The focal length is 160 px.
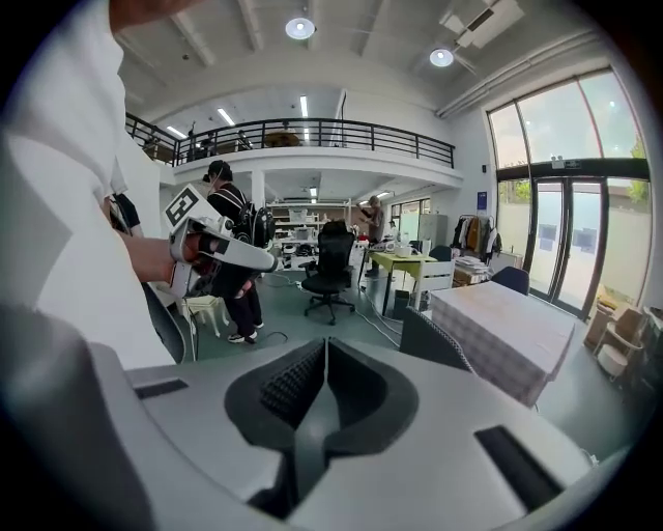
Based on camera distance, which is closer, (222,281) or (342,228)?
(222,281)

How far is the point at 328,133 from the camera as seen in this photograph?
10.244 ft

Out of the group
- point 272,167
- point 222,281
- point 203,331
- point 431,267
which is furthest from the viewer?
point 272,167

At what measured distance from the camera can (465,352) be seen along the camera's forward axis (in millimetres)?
517

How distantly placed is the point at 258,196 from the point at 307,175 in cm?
166.4

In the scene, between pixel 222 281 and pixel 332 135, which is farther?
pixel 332 135

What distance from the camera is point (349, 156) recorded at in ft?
9.859

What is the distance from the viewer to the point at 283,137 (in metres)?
3.287

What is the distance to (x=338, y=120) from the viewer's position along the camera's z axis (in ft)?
9.867

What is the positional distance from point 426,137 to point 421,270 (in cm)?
432.3

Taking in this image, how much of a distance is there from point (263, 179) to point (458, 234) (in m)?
4.851

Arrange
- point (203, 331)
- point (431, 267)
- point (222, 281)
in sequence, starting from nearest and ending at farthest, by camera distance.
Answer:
point (222, 281) → point (431, 267) → point (203, 331)

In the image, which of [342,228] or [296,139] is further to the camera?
[296,139]

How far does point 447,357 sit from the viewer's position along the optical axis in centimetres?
34.9

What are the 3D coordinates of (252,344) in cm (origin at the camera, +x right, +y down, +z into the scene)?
(-78.7, 83.1, 137.7)

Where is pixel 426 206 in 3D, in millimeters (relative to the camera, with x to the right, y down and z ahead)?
(3416, -1973, 4928)

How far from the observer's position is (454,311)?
617mm

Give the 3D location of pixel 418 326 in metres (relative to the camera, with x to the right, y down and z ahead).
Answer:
(0.312, 0.228, 0.495)

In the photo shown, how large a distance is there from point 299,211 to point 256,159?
5.084 ft

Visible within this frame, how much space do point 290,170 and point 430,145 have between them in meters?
3.721

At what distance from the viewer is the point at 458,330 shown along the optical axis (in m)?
0.578

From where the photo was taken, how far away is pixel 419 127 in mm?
3133

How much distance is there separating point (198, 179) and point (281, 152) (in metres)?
2.229
